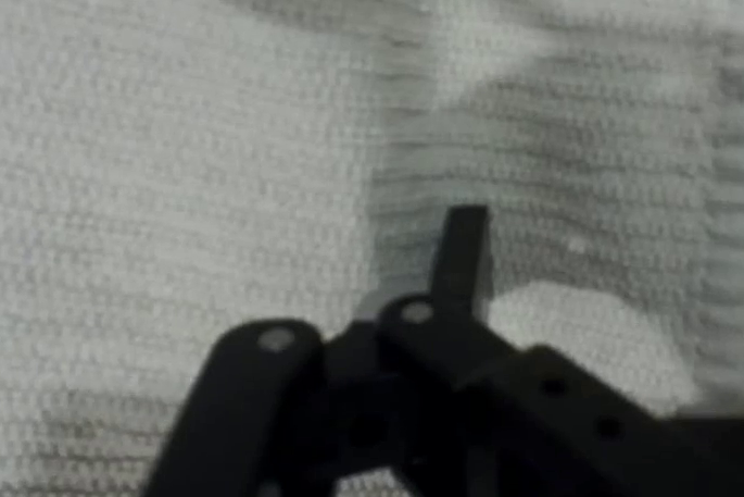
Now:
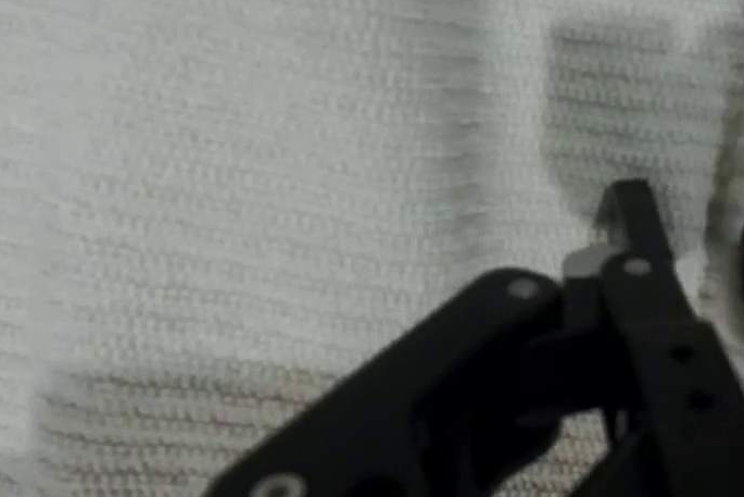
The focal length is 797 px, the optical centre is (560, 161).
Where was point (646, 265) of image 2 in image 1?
on the gripper
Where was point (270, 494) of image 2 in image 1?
on the gripper
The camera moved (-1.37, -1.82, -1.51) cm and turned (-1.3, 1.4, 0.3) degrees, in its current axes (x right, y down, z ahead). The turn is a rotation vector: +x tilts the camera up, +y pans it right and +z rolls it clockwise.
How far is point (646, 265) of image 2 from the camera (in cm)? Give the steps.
Same point in image 1: it moves with the camera, so can't triangulate
Estimated depth ~ 12.8 cm
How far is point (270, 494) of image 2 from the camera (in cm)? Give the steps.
Same point in image 1: it moves with the camera, so can't triangulate
Estimated depth ~ 8.1 cm
